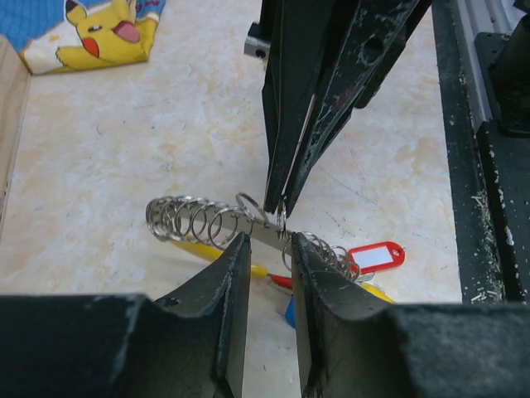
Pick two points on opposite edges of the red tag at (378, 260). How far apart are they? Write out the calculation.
Actual size: about 2.1 cm
Edge pixels: (375, 244), (380, 270)
Apparent size = sqrt((380 - 375)^2 + (270 - 244)^2) = 26 px
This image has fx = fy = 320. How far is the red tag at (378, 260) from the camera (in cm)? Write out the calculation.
Depth = focal length * actual size / apparent size = 320 * 2.1 / 26 = 25.8 cm
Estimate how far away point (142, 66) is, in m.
0.414
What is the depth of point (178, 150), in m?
0.327
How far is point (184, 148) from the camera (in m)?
0.328
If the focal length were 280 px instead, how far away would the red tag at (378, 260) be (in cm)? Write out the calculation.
Depth = focal length * actual size / apparent size = 280 * 2.1 / 26 = 22.6 cm
